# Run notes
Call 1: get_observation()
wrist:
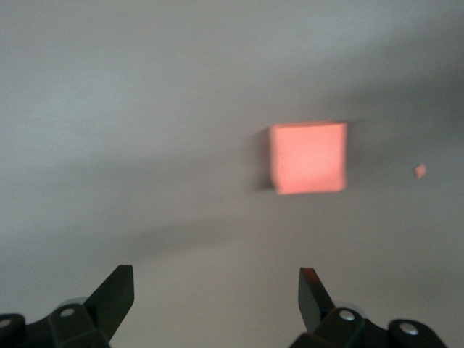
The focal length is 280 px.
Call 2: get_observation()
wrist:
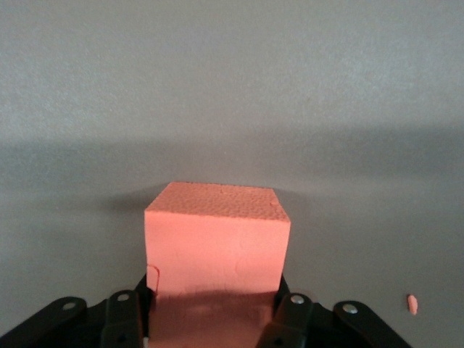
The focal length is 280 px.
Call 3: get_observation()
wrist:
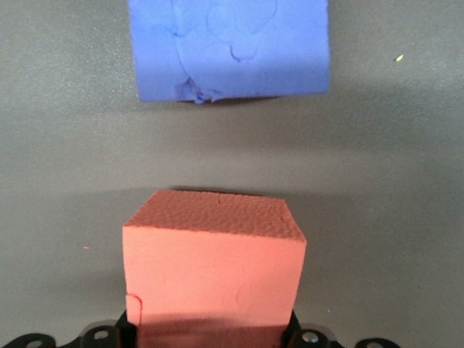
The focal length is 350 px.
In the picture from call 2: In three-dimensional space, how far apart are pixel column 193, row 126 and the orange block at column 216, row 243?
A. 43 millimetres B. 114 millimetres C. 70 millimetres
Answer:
C
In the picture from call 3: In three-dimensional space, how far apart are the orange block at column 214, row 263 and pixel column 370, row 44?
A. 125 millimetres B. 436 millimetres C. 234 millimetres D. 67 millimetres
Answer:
A
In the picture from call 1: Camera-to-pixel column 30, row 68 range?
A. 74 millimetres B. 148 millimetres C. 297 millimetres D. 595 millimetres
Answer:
C
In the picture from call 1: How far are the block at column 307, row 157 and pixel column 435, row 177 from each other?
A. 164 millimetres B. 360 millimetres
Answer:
A
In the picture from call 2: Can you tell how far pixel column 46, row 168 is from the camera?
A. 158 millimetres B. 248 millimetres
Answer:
A
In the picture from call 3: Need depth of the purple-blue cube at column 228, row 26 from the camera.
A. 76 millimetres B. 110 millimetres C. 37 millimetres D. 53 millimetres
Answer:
B
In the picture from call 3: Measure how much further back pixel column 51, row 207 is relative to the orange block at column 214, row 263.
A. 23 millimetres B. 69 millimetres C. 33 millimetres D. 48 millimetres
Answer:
B
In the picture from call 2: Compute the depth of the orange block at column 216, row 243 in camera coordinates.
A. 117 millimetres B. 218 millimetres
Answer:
A
